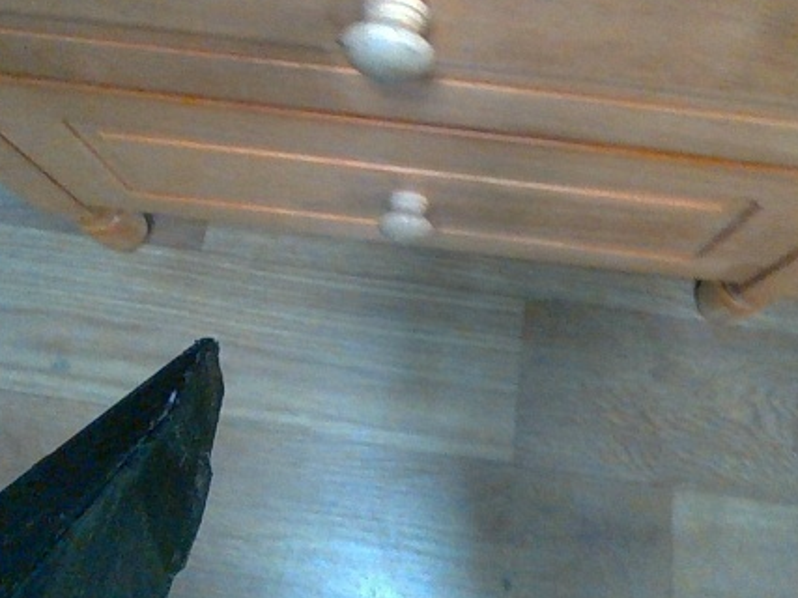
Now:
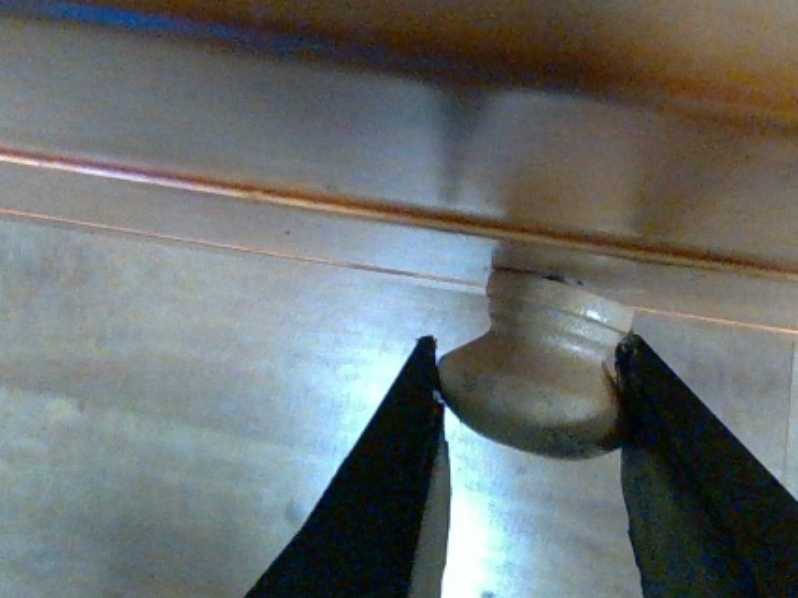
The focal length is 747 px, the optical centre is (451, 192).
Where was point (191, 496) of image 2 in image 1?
out of view
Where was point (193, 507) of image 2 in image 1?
out of view
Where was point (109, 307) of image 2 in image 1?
hidden
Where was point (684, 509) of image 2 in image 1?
on the gripper
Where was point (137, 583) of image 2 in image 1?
out of view
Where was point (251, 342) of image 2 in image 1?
hidden
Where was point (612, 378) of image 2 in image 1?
on the gripper
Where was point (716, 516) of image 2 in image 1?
on the gripper
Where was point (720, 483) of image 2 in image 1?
on the gripper
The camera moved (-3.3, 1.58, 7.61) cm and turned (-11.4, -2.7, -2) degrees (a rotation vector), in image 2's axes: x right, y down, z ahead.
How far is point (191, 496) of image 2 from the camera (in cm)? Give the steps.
Same point in image 1: out of view, so can't triangulate
Depth by eye ≈ 39.0 cm
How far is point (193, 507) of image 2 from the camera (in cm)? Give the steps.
Same point in image 1: out of view, so can't triangulate
Depth by eye ≈ 38.9 cm
